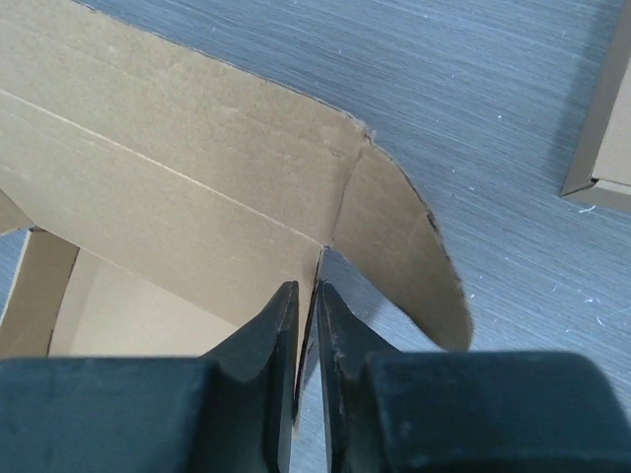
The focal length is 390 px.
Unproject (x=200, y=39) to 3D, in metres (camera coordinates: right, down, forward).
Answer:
(-0.113, -0.208, 0.397)

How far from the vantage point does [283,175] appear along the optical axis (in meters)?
0.144

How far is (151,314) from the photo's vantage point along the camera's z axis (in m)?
0.369

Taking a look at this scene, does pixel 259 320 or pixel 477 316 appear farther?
pixel 477 316

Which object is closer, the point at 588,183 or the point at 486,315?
the point at 588,183

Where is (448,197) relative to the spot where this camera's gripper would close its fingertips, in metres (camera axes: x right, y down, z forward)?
(0.121, -0.055, 0.184)

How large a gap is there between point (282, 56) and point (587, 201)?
0.294 metres

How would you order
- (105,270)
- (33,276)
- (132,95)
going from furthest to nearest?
(105,270), (33,276), (132,95)

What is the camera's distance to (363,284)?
0.351 m

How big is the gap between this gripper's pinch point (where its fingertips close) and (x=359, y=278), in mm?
209

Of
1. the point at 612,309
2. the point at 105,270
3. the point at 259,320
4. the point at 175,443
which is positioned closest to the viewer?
the point at 175,443

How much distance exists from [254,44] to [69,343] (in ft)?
1.171

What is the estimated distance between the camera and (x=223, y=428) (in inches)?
1.79

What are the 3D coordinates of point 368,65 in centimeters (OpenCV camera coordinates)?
(5.3, -16.1, 35.3)

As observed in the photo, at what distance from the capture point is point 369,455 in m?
0.044

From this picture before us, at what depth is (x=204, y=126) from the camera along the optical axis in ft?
0.472

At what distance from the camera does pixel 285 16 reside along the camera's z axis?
14.71 inches

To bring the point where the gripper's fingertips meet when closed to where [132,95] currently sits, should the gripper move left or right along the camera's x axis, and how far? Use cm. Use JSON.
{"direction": "left", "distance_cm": 6.6}

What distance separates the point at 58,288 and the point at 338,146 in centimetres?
38.2

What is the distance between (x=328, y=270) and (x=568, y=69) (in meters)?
0.259

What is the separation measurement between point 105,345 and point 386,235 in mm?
359

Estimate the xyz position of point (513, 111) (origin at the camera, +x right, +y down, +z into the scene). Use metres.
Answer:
(0.170, -0.108, 0.321)

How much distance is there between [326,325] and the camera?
10.0cm

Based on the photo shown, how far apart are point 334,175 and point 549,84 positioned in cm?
28.2

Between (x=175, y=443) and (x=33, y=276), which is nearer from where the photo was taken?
(x=175, y=443)

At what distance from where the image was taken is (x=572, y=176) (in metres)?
0.293

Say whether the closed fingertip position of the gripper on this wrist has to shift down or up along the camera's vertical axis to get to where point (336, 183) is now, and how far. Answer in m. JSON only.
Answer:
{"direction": "up", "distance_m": 0.038}
